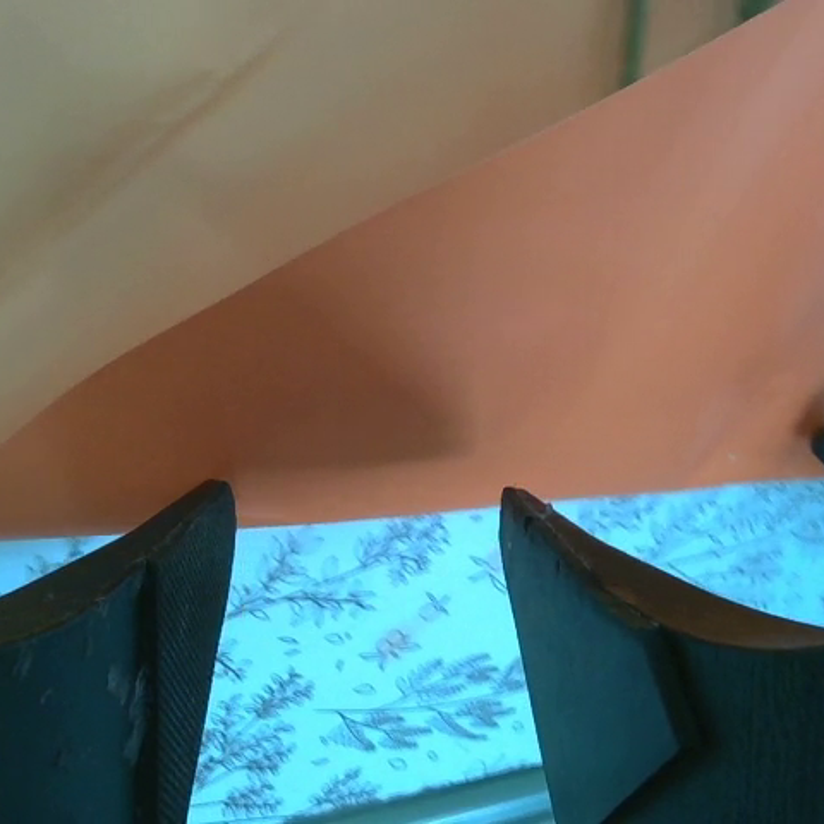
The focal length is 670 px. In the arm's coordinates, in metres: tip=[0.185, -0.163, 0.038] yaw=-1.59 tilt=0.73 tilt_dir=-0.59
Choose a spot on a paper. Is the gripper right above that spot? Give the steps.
Paper: pixel (589, 309)
Going straight down, the gripper lands at: (318, 459)
Offset right in the image: about 0.082 m
Offset up in the image: about 0.035 m
Image right, in the arm's axes = (cos(yaw), sin(yaw)) = (cos(-1.59), sin(-1.59)) = (-0.019, -1.000)
Image up, in the arm's axes = (-sin(yaw), cos(yaw)) = (1.000, -0.019)
Move = offset right * image right + offset up * image up = 0.082 * (-0.019, -1.000) + 0.035 * (1.000, -0.019) = (0.033, -0.083) m
Goal = tip + move = (0.185, -0.163) + (0.033, -0.083) = (0.218, -0.246) m
Length of the move = sqrt(0.033^2 + (-0.083)^2) = 0.089 m
Lined up (within 0.02 m)? 0.089 >= 0.02, so no
